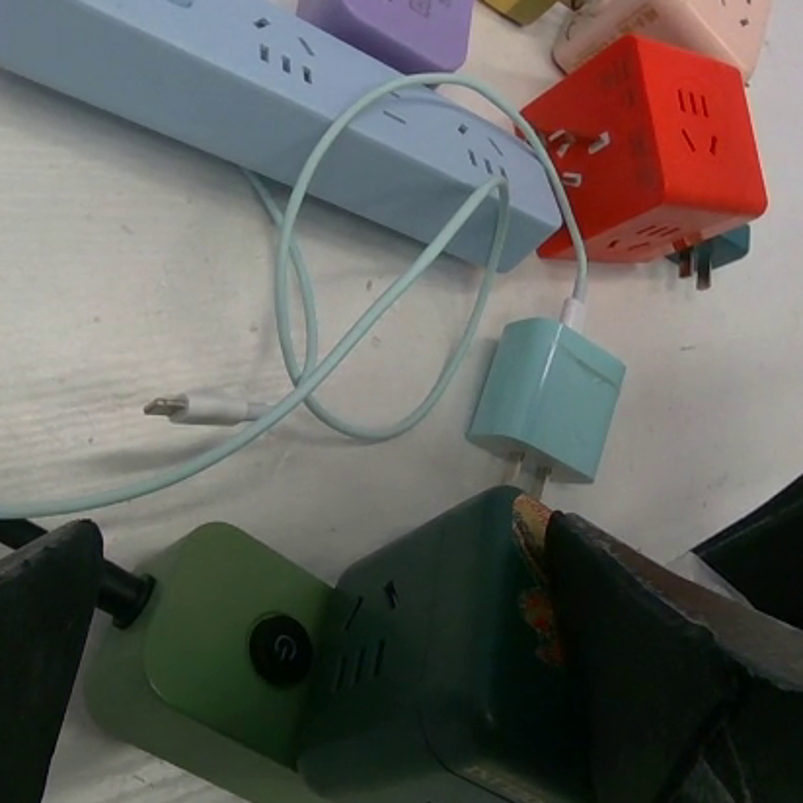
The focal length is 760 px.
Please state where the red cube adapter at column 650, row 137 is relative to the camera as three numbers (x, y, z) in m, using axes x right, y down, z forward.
(0.091, -0.086, 0.242)
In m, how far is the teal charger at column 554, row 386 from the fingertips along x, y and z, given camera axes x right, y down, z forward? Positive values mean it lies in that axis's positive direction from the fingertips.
(0.068, -0.031, 0.091)
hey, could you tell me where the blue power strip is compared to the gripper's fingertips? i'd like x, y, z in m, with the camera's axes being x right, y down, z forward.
(-0.047, -0.112, 0.025)
